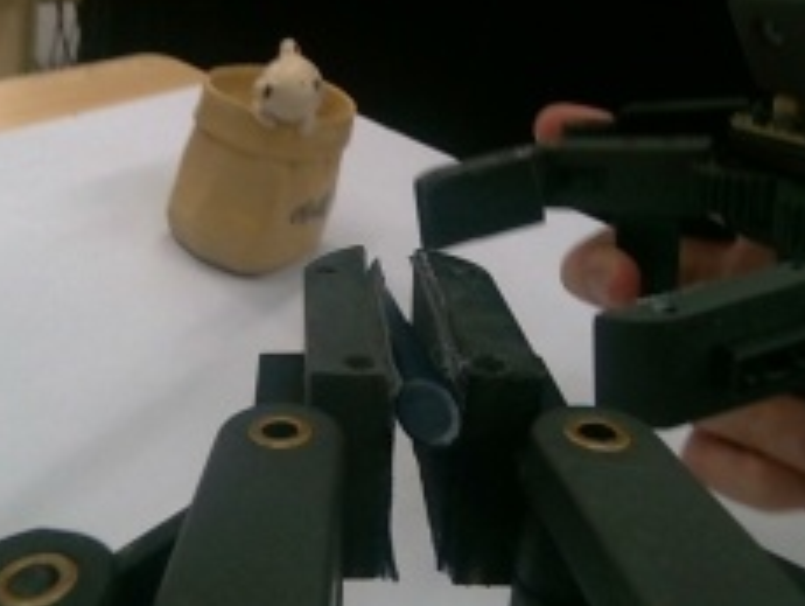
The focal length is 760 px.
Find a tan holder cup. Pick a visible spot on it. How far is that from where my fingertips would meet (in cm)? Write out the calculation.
Where the fingertips would meet: pixel (381, 321), depth ~ 11.2 cm
Tan holder cup: pixel (257, 176), depth ~ 33.4 cm
Ahead = object depth - fingertip depth = 33.4 - 11.2 = 22.2 cm
Right of the fingertips ~ -3.5 cm
Down from the fingertips ~ -6.0 cm
Total distance = sqrt(ahead**2 + right**2 + down**2) = sqrt(22.2**2 + (-3.5)**2 + (-6.0)**2) = 23.3 cm
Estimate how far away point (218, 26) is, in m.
1.29
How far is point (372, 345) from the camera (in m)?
0.09
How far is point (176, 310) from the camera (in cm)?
32.6
